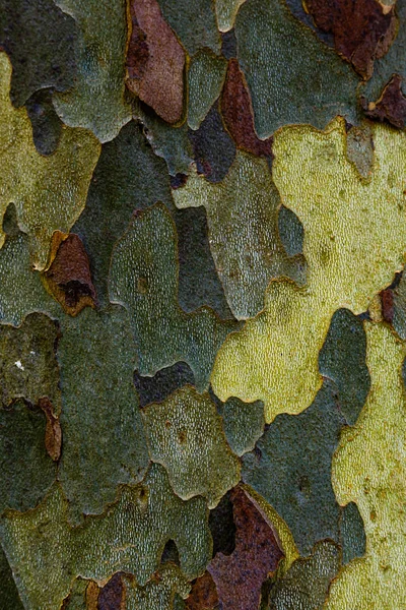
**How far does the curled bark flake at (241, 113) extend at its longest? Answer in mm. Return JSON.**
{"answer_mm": 42}

